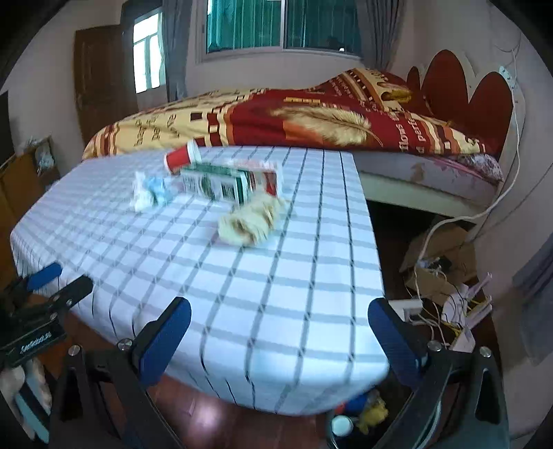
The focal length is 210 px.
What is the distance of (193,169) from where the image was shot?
0.338 metres

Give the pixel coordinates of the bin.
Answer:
(349, 423)

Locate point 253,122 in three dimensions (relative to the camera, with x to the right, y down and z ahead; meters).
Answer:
(-0.076, -0.346, 0.565)

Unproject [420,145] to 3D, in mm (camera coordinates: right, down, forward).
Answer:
(438, -287, 505)

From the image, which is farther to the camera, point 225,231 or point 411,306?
point 411,306

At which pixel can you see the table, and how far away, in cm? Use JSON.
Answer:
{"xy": [262, 276], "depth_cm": 23.5}

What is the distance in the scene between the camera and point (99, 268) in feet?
0.770

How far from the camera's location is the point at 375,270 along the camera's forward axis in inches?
9.33

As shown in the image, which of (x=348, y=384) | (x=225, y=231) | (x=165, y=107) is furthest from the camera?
(x=165, y=107)

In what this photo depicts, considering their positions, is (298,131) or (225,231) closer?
(225,231)

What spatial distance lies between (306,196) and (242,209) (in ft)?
0.471

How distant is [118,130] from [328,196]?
93.1 cm

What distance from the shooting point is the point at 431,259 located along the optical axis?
775 millimetres

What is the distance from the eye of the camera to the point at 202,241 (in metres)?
0.280

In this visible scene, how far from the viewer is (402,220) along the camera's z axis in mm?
1014

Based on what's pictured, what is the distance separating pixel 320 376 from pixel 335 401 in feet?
0.371

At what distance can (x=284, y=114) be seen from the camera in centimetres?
56.3

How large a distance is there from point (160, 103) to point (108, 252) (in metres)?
2.785

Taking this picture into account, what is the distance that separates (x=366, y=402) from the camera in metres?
0.383
